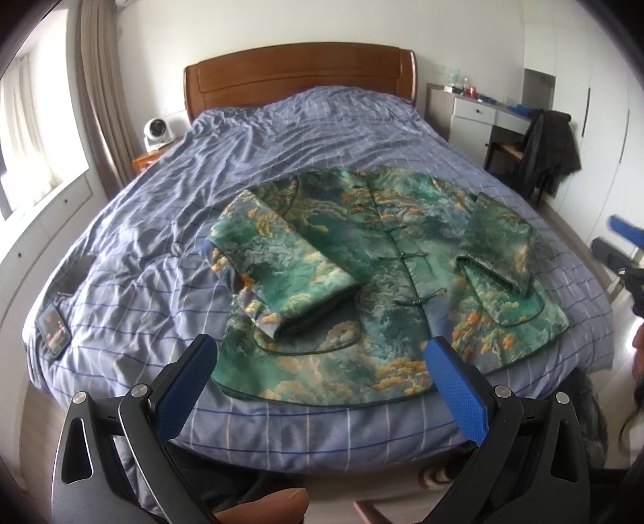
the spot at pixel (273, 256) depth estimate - 36.4 centimeters
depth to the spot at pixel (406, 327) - 30.8 centimeters
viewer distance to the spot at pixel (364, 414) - 24.6 centimeters
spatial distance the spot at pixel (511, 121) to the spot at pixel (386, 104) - 115.1 centimeters
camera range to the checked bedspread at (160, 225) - 53.8 centimeters
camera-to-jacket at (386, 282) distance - 36.3 centimeters
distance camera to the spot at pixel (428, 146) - 96.2 centimeters
